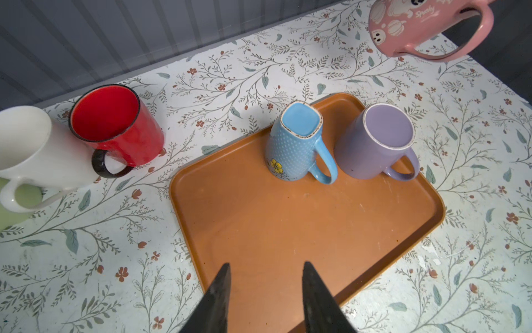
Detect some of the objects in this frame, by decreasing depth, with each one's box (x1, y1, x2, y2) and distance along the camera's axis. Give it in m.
red mug: [69, 84, 164, 178]; 0.293 m
brown tray: [170, 93, 445, 333]; 0.293 m
purple mug: [334, 103, 420, 181]; 0.252 m
pink mug: [369, 0, 495, 62]; 0.250 m
blue mug: [265, 102, 338, 184]; 0.229 m

